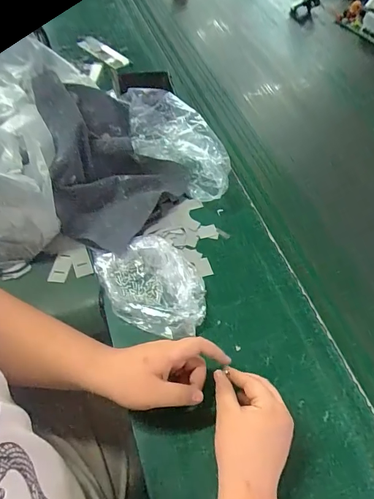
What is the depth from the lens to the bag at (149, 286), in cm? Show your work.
Opposite edges: (100, 284), (205, 284)
True size across the line of sight: about 14.7 cm
Size in pixels = 205 - 100 = 105 px
Focal length: about 370 px
Depth = focal length * true size / size in pixels = 370 * 14.7 / 105 = 51.8 cm
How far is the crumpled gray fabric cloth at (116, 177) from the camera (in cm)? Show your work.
Opposite edges: (32, 81), (153, 211)
True size across the line of sight: about 29.7 cm
Size in pixels = sqrt((153 - 32)^2 + (211 - 81)^2) = 178 px
Depth = focal length * true size / size in pixels = 370 * 29.7 / 178 = 61.7 cm
